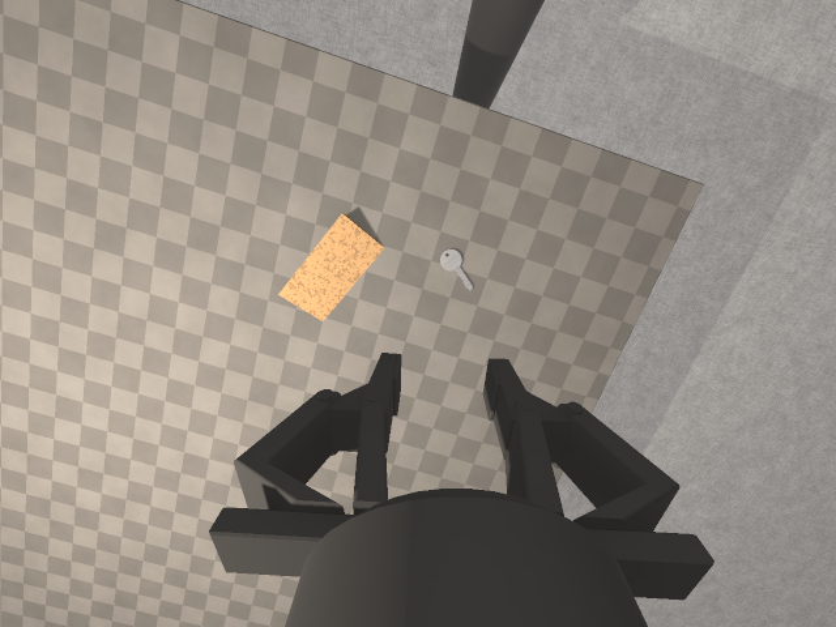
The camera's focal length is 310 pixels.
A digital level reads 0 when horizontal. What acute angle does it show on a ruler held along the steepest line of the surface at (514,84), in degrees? 0 degrees
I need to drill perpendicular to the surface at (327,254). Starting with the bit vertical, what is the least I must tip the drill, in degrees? 21 degrees
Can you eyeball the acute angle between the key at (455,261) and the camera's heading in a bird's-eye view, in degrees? 47 degrees
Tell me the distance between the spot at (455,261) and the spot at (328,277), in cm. 15.0 centimeters
